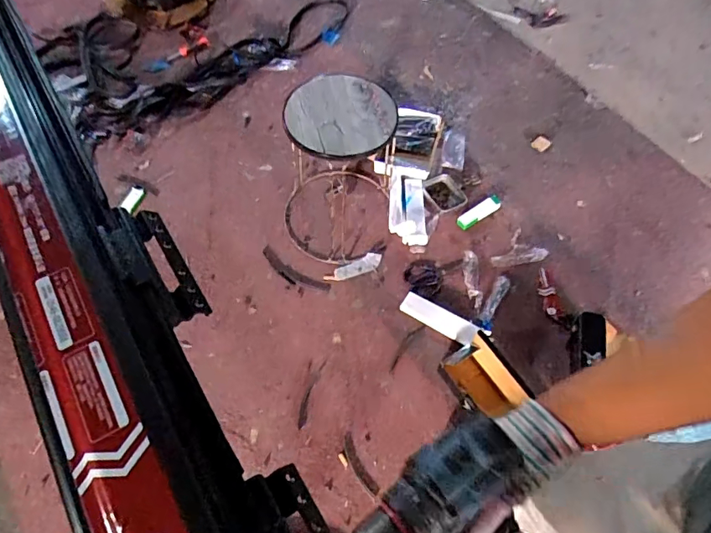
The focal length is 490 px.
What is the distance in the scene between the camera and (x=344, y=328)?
1.466m

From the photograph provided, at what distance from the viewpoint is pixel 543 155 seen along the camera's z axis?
1896 millimetres

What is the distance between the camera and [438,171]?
5.930ft

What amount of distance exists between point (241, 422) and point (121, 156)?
3.656ft

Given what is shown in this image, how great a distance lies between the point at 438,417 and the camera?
133.6cm

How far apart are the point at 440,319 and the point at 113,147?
53.38 inches

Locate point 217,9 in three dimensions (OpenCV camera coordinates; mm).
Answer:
(-719, -1340, 2550)

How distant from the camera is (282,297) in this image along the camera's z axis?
152.2cm

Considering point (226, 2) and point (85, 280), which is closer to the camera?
point (85, 280)

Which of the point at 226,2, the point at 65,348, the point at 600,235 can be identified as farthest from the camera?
the point at 226,2

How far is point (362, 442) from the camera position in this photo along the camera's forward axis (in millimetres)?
1285

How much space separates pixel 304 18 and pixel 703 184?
1975mm

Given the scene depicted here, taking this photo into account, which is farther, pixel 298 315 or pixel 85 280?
pixel 298 315

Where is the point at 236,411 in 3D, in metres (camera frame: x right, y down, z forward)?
(-0.327, 0.398, 1.340)

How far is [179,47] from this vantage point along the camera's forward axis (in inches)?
90.75

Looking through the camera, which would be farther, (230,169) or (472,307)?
(230,169)

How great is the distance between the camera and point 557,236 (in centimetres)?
167.2

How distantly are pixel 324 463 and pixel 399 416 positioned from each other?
23.0cm

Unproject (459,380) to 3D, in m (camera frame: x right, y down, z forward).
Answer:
(0.291, 0.319, 1.364)

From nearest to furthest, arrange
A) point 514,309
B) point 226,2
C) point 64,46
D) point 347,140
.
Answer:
point 347,140, point 514,309, point 64,46, point 226,2

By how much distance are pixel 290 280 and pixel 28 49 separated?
1003 millimetres

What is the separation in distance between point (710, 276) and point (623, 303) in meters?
0.327

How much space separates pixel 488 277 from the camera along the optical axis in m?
1.558
